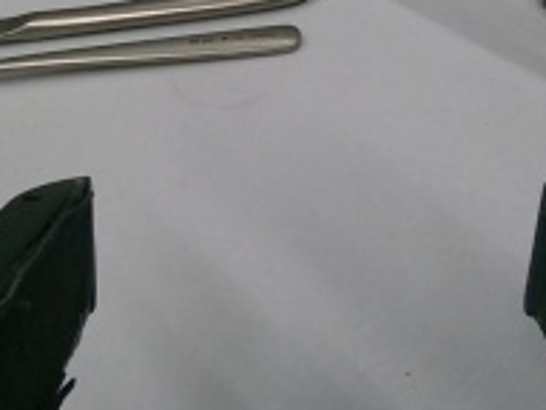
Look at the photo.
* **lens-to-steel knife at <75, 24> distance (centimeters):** 22
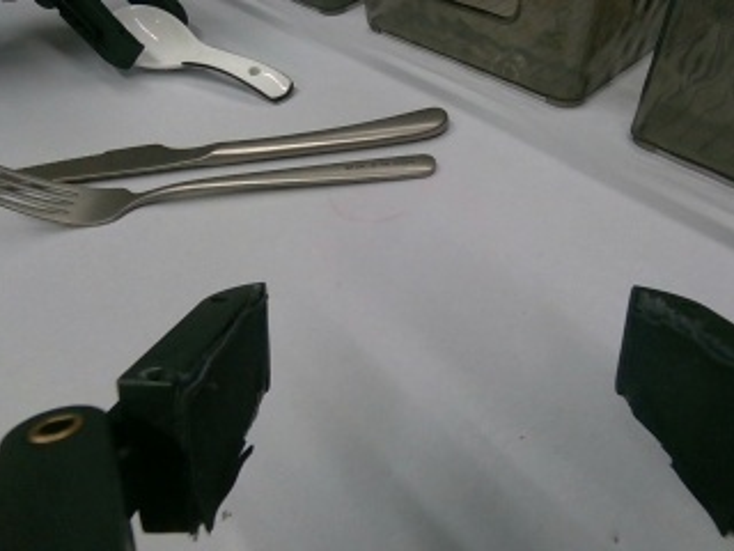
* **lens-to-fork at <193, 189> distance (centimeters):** 22
